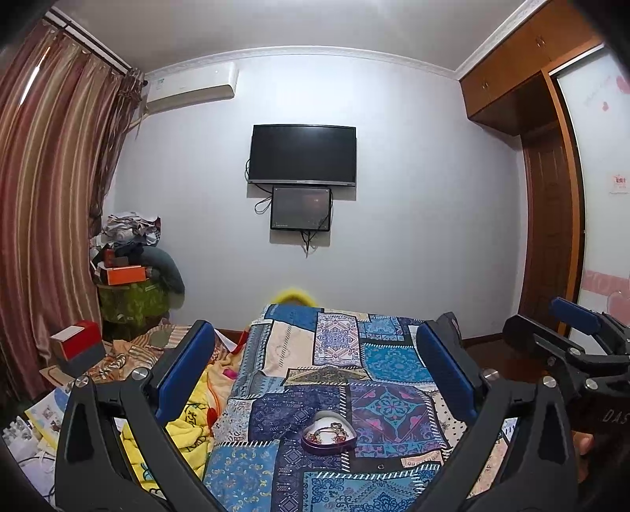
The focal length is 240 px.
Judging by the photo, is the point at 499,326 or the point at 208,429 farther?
the point at 499,326

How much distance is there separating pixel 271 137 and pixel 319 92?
55.0 centimetres

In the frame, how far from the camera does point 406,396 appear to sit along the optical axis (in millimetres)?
482

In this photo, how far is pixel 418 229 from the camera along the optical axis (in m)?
1.672

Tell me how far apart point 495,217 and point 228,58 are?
2.729 metres

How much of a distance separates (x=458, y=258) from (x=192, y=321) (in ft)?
7.177

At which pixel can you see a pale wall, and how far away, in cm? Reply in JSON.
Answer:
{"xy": [414, 196], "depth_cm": 165.0}

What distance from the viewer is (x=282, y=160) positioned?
154.3cm

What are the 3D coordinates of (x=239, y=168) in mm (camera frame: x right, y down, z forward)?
(-550, -616, 1609)

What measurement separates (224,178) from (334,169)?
0.794 metres

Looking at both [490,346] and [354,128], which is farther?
[490,346]

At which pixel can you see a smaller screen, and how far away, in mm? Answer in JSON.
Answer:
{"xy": [301, 208], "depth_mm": 1571}

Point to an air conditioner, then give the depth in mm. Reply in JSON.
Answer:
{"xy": [193, 88], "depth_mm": 1398}

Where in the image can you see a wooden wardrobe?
(547, 220)

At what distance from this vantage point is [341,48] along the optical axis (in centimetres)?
148.8

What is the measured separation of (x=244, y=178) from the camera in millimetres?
1617

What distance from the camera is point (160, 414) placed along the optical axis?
0.058 meters

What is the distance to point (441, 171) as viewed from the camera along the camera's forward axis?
1.635 m

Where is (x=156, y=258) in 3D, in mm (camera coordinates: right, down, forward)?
(-1098, 30, 1403)

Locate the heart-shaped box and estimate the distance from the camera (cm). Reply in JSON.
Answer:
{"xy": [328, 432], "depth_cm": 36.3}

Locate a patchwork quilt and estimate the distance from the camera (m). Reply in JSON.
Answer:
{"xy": [338, 354], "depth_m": 0.806}

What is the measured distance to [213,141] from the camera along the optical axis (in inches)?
62.37

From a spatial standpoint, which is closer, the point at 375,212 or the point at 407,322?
the point at 407,322
